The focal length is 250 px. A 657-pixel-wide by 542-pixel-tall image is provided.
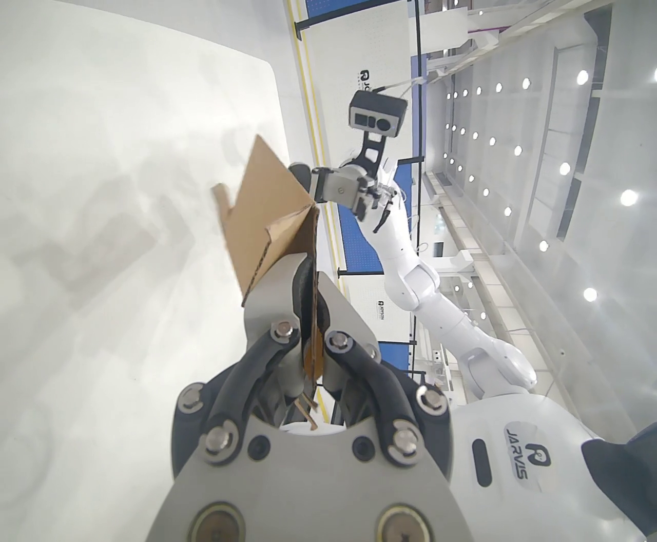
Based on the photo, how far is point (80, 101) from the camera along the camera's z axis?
0.192 meters

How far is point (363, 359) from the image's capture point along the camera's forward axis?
0.270 feet

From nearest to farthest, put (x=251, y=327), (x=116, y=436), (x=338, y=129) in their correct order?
(x=251, y=327), (x=116, y=436), (x=338, y=129)

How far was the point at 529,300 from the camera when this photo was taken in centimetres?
445.0

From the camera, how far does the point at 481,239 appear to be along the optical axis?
5.652 metres

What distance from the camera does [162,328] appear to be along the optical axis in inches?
11.13

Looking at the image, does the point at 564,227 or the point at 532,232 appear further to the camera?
the point at 532,232

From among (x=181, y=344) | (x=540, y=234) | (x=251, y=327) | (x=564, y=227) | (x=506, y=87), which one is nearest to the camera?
(x=251, y=327)

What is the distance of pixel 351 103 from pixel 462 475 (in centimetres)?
55.5

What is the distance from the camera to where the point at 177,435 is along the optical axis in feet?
0.207

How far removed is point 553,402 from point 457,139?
766.2cm

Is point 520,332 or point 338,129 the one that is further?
point 520,332

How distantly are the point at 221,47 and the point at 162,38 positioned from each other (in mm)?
135

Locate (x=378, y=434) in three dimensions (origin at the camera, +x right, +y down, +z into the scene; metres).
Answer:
(0.016, 0.041, 0.061)

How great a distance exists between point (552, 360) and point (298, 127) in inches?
212.08

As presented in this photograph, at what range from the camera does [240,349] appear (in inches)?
17.45

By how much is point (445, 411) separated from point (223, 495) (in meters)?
0.059

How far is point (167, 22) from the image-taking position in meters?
0.927

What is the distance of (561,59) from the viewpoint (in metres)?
3.299

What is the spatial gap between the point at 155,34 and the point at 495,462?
0.719 metres

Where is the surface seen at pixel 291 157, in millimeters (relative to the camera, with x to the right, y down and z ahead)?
(-201, -1052, 2177)

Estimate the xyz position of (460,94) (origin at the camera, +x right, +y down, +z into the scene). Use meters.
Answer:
(3.574, -4.407, 5.704)

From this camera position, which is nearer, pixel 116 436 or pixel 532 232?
pixel 116 436
